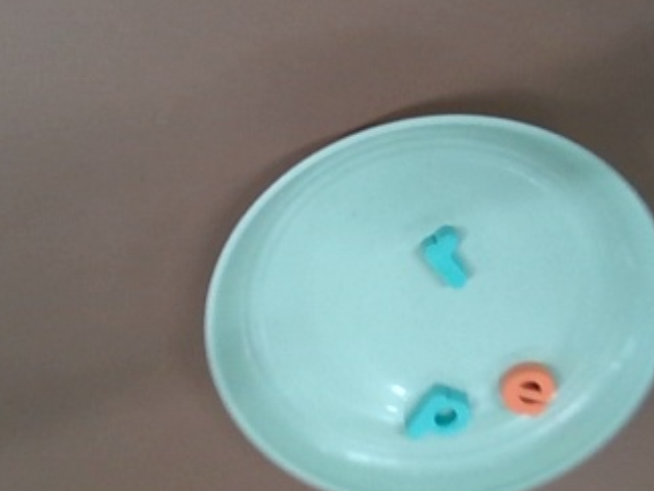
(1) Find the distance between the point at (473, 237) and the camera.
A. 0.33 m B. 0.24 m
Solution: A. 0.33 m
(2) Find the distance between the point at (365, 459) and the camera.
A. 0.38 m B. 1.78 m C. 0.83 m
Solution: A. 0.38 m
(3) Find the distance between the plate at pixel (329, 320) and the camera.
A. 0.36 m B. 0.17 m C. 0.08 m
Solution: A. 0.36 m
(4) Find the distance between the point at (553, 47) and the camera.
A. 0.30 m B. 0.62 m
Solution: A. 0.30 m
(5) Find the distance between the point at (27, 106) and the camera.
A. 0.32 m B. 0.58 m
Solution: A. 0.32 m
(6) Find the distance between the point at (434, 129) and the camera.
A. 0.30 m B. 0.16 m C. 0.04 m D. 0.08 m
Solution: A. 0.30 m
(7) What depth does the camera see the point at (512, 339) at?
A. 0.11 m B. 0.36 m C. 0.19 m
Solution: B. 0.36 m
